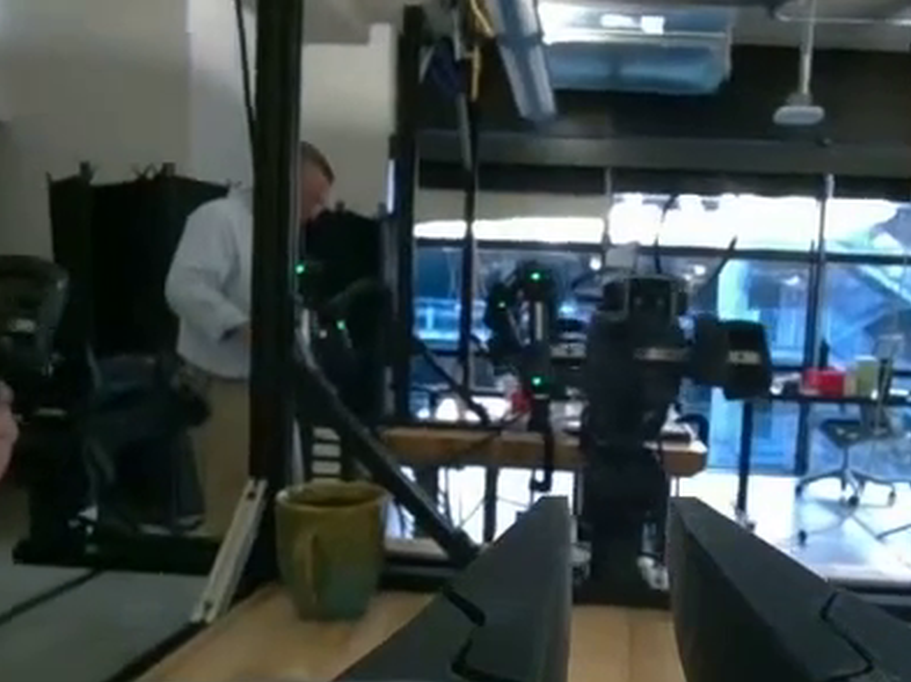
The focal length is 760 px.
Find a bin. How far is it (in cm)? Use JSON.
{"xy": [328, 513], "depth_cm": 64.0}
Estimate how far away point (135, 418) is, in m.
0.928
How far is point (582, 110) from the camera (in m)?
4.629
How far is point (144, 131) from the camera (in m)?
3.476
